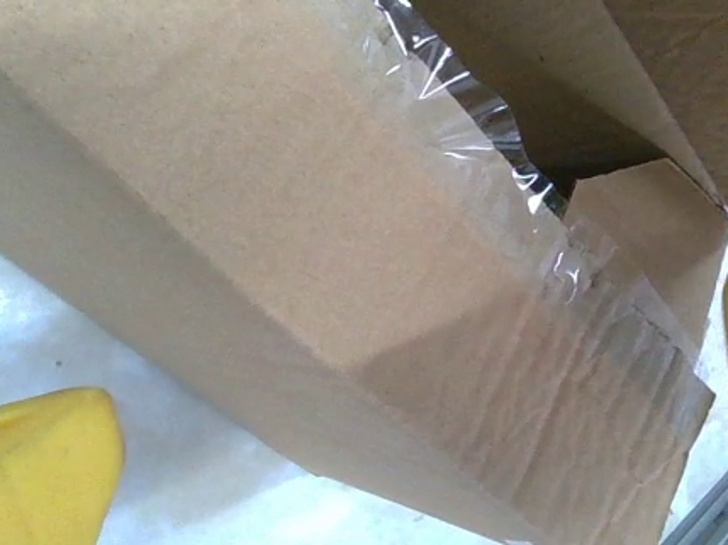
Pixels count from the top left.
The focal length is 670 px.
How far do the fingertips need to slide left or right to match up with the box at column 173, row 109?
Left: 4.8 centimetres
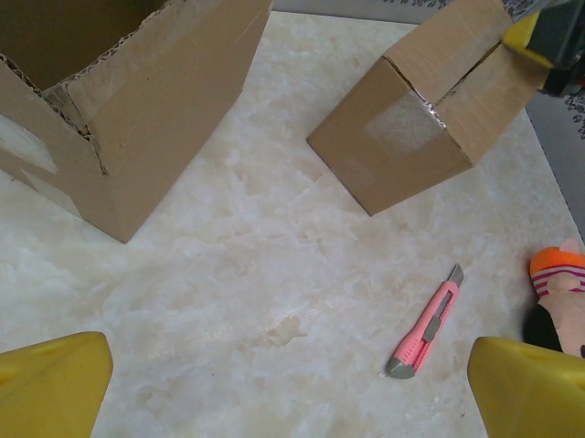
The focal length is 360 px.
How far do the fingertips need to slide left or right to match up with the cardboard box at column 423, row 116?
Right: 12.3 centimetres
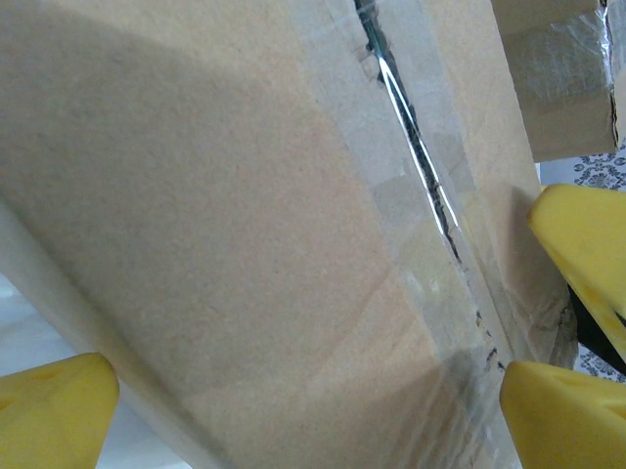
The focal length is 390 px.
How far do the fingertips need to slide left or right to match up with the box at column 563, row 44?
Right: 16.3 centimetres
